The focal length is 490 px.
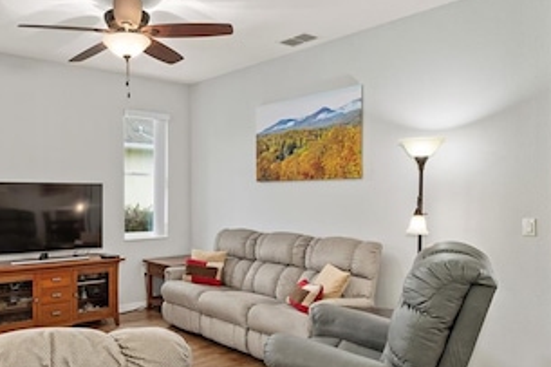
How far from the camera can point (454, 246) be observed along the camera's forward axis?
7.79ft

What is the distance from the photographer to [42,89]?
4.63 metres

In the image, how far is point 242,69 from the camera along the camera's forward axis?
5564mm

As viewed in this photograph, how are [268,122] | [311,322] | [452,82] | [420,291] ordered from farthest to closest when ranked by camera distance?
[268,122], [452,82], [311,322], [420,291]

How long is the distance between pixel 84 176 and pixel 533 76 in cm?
395

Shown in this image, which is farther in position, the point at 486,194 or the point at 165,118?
the point at 165,118

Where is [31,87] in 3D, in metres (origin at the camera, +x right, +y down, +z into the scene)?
(-2.48, -0.99, 4.55)

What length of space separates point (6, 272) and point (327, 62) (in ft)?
11.5

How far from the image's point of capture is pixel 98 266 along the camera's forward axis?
4556mm

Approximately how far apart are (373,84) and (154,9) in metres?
1.98

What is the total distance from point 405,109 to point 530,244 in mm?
1331

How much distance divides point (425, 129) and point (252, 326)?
6.79ft

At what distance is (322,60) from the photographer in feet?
16.0

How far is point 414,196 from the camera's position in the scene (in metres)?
4.23

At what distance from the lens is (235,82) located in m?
5.63

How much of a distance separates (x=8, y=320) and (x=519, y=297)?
3.98 meters

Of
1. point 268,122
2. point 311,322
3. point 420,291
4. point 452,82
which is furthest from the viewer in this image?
point 268,122

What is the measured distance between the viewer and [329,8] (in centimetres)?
389

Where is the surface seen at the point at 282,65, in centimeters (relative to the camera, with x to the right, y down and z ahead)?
(2, -120, 520)

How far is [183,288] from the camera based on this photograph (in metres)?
4.60

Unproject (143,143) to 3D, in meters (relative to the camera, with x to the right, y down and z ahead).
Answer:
(-1.61, -0.48, 5.67)

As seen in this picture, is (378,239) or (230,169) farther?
(230,169)

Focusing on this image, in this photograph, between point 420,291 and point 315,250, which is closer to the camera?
point 420,291
